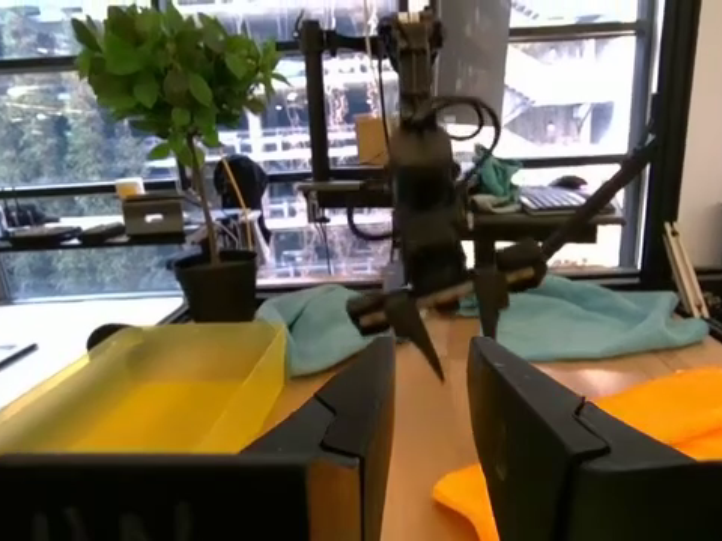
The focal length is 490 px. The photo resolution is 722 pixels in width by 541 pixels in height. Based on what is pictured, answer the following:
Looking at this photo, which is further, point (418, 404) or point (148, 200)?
point (148, 200)

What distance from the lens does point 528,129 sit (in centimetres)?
339.6

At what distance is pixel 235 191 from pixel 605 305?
259.8cm

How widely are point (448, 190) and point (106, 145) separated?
11.723ft

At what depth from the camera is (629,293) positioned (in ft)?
2.23

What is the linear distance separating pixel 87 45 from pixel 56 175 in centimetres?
348.1

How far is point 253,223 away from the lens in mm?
3138

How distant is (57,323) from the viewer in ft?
11.65

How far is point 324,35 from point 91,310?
3306mm

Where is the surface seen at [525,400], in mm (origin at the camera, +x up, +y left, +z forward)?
(-19, -25, 71)

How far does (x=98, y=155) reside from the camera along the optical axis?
11.296 ft

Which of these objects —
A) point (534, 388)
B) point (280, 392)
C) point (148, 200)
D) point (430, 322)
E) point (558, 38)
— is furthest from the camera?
point (558, 38)

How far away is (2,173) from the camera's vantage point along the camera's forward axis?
3.56 metres

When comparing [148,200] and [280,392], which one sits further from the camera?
[148,200]

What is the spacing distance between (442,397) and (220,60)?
1.506 feet

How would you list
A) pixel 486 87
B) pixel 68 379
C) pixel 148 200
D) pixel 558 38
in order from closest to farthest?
pixel 68 379
pixel 486 87
pixel 148 200
pixel 558 38

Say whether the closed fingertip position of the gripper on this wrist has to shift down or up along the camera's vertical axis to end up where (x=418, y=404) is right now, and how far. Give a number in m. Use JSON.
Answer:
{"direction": "down", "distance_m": 0.115}

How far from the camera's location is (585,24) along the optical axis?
10.626 feet

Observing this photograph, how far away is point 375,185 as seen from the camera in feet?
4.18

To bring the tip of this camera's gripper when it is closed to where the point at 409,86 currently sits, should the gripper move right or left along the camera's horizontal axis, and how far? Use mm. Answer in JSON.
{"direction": "right", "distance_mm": 41}

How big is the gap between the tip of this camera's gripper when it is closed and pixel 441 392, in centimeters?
41.5

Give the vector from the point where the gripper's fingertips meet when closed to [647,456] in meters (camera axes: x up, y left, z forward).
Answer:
(-0.002, -0.018, -0.053)

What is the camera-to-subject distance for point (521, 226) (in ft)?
3.42

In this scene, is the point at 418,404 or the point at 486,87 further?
the point at 486,87

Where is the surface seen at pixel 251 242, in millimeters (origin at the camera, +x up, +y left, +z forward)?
(171, 670, 3066)

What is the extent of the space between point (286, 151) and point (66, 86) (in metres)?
1.55

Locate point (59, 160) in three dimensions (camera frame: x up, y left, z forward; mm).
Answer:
(766, 2089, 3486)
